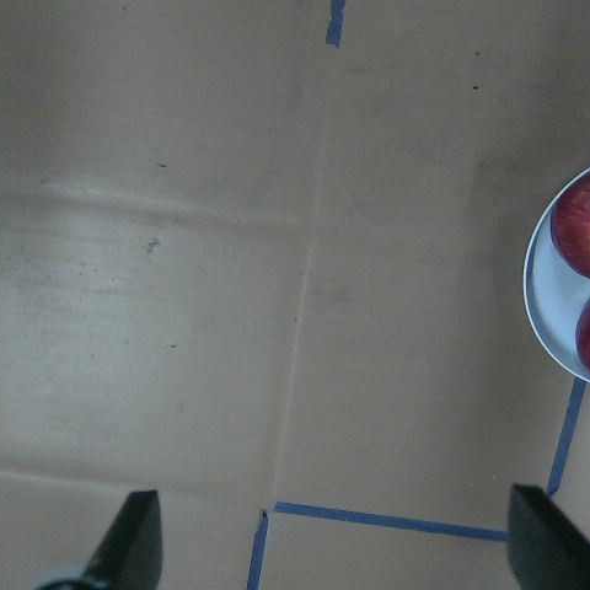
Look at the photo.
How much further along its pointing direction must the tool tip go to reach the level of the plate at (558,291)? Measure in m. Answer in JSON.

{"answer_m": 0.287}

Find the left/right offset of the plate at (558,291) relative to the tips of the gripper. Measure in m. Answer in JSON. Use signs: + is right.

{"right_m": 0.197}

